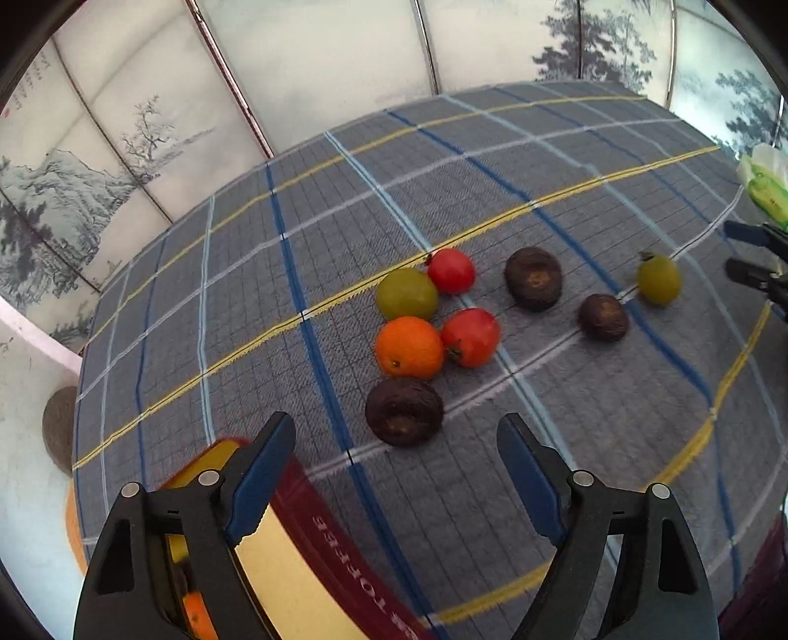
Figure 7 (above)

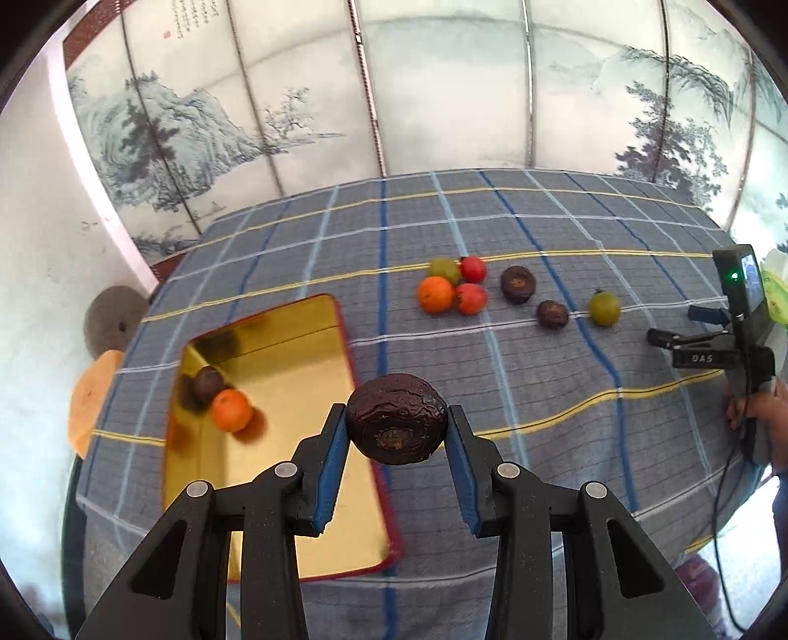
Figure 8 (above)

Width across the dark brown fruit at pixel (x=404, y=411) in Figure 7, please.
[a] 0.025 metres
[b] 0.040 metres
b
